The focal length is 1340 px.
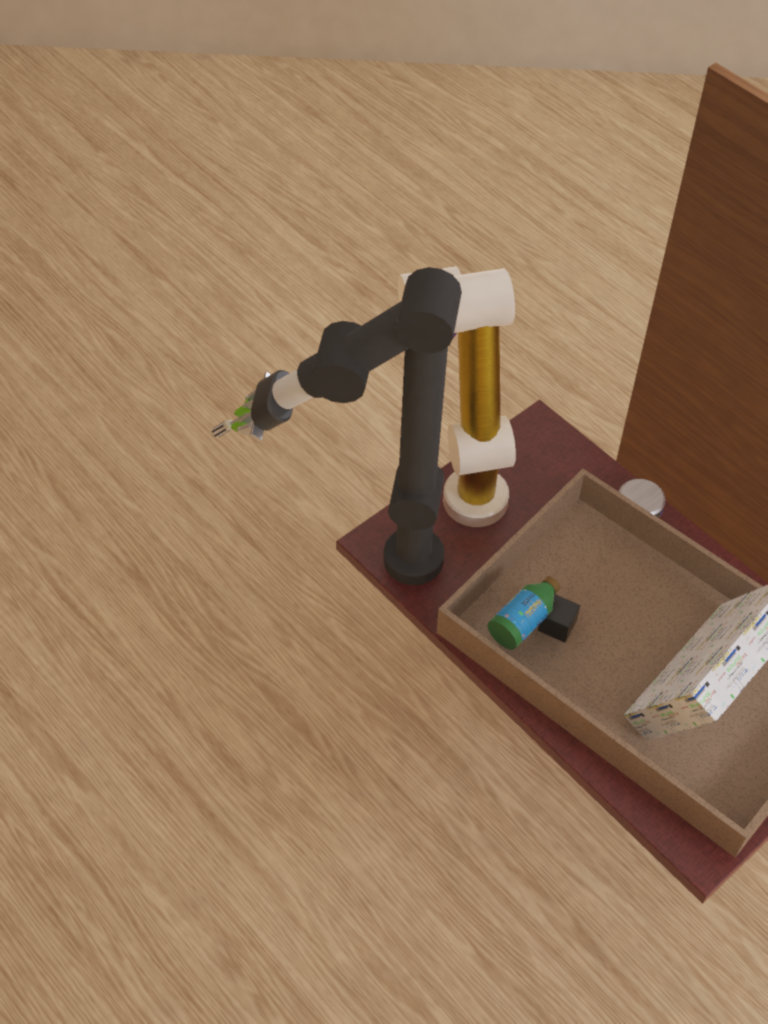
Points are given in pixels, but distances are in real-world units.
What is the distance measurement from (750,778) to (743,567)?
40.9cm

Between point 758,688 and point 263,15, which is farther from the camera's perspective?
point 263,15

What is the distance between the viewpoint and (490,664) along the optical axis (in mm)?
2216

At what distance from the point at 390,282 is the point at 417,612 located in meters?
1.683

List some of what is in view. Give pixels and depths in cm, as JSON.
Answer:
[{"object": "block", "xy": [560, 619], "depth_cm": 223.5}]

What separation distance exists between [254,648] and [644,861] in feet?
3.205

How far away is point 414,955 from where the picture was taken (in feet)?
8.694

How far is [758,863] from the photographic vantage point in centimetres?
276.7

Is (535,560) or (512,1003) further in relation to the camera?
(512,1003)

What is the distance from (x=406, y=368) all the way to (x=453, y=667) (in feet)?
4.059

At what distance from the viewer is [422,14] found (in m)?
4.241

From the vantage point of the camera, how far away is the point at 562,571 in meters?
2.354

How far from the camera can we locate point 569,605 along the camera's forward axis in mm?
2252

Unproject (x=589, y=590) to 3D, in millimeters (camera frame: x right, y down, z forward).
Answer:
(358, 137, 2331)

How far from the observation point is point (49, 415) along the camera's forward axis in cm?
347.5

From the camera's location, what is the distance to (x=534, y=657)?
7.384ft

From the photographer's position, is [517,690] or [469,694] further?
[469,694]

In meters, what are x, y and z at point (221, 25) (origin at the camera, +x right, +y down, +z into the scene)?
(-0.525, -1.570, 4.319)
